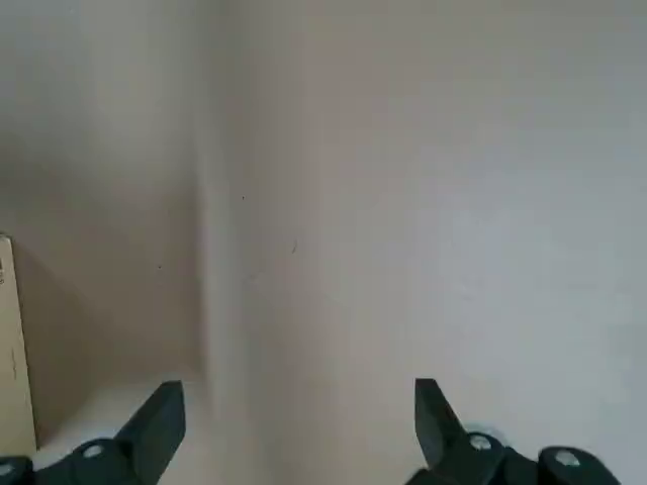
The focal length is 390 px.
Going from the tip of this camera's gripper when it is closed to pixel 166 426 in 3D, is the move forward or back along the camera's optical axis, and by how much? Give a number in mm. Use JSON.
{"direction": "back", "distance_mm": 32}

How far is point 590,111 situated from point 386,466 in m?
0.618

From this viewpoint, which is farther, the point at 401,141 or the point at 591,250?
the point at 591,250

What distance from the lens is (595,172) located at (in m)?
0.554

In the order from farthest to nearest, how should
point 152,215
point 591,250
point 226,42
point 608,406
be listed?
point 608,406 → point 591,250 → point 152,215 → point 226,42

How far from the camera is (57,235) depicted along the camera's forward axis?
53.9 cm

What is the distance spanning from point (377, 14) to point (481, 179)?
0.855ft

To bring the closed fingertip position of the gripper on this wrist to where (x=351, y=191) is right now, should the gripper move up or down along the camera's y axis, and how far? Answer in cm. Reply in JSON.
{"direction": "up", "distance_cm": 12.8}

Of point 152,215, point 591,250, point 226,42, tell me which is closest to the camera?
point 226,42

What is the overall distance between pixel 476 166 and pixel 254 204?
31.5cm

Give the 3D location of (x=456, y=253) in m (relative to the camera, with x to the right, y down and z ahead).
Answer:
(0.192, 0.013, 0.569)

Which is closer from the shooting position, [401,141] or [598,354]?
[401,141]

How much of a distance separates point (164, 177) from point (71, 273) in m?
0.195

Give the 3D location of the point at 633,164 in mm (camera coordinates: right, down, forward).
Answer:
(440, -114, 554)

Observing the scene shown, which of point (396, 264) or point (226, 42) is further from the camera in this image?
point (396, 264)

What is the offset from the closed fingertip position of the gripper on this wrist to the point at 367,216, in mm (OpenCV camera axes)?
(69, -93, 398)

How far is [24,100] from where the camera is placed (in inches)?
19.82

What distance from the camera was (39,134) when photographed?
1.682ft

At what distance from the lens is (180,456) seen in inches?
24.33

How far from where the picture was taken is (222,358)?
0.587 m

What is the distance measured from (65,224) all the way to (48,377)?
0.778ft

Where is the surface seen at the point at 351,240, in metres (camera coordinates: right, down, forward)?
(0.038, -0.005, 0.558)

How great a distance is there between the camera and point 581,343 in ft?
1.997

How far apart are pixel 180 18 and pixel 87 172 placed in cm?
23.6

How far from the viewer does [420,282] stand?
22.65 inches

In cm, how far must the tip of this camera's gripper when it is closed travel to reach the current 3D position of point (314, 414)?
50.4

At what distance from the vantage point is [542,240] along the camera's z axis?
0.572 meters
